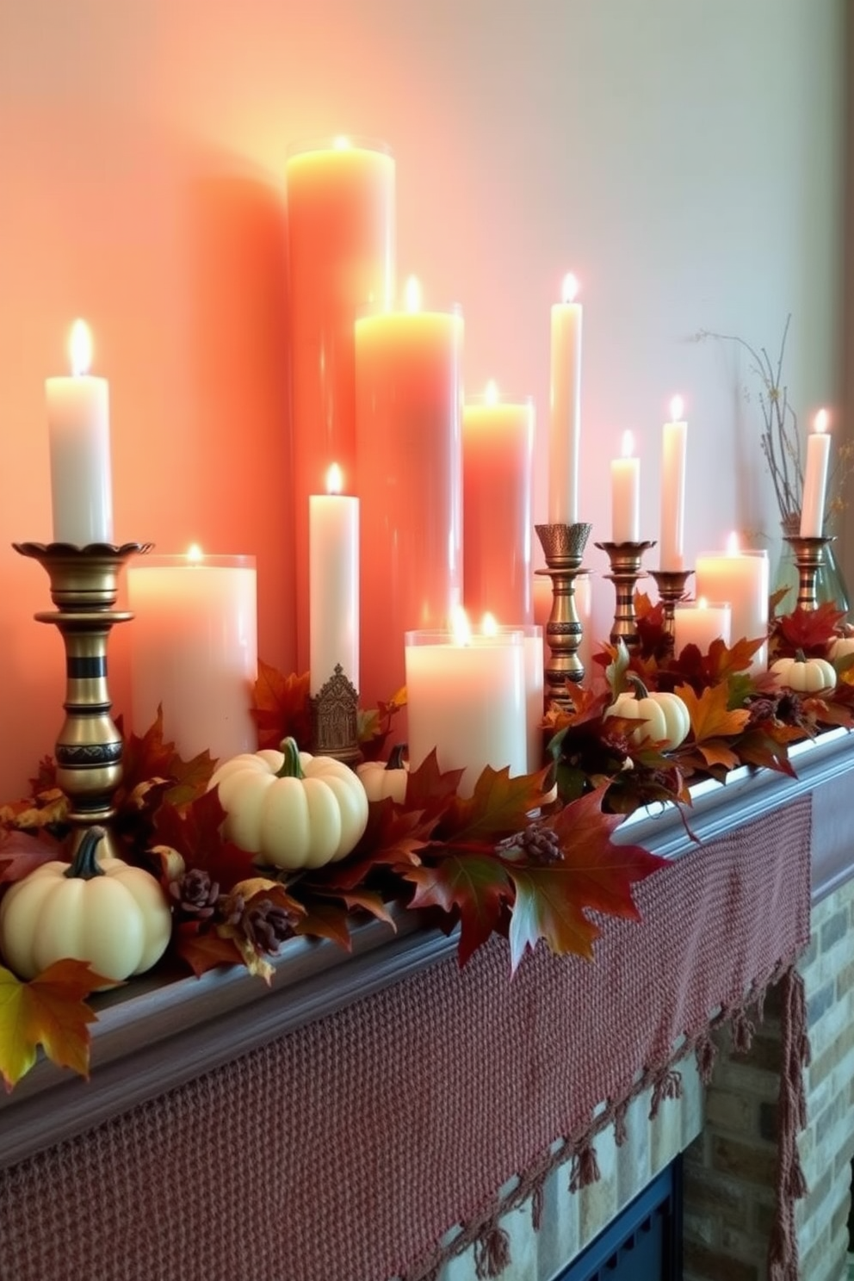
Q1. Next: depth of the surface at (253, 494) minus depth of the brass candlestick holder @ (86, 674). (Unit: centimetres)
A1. 27.2cm.

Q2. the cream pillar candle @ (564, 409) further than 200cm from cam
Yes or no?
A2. No.

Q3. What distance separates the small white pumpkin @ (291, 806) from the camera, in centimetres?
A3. 79.4cm.

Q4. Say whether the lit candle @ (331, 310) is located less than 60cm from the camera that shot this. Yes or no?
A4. No.

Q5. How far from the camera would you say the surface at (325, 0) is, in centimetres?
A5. 109.6cm.

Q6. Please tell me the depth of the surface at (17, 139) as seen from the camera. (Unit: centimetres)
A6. 89.9cm.

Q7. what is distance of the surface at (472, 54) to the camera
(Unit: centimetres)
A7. 125.7cm.

